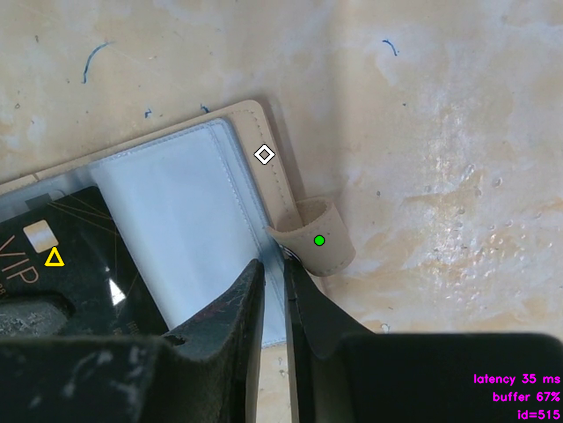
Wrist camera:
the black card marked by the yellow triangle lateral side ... left
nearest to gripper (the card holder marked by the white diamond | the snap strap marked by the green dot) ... the snap strap
